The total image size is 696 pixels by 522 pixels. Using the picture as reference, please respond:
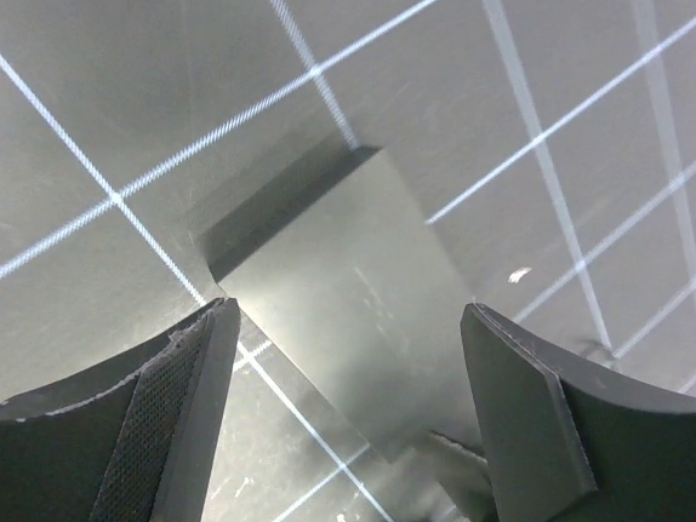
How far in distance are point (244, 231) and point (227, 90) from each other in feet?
0.221

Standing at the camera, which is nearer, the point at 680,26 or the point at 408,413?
the point at 408,413

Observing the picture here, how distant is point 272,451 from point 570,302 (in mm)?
235

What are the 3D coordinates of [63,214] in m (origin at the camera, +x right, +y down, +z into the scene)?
(-0.122, -0.020, 0.206)

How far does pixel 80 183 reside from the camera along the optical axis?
0.675 ft

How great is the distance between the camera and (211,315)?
0.134 meters

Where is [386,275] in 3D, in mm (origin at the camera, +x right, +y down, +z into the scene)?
(20, 8, 253)

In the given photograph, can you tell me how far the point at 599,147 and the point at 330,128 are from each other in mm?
198

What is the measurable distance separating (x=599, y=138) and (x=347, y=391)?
0.782ft

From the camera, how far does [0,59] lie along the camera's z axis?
0.184m

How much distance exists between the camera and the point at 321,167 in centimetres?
24.6

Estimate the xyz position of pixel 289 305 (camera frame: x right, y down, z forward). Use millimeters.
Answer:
(-28, 22, 233)

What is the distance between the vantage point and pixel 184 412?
0.347 ft

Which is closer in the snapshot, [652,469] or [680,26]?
[652,469]

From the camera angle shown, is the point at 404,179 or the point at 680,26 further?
the point at 680,26

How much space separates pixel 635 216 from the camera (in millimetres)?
352

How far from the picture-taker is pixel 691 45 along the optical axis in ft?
1.080

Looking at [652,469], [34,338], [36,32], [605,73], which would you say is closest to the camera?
[652,469]

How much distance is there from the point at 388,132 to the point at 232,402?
0.170 m

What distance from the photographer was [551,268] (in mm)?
332

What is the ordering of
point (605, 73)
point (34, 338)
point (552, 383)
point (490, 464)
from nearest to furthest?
1. point (552, 383)
2. point (490, 464)
3. point (34, 338)
4. point (605, 73)

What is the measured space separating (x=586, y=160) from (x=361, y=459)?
25.0 centimetres

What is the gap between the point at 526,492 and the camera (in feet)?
0.318
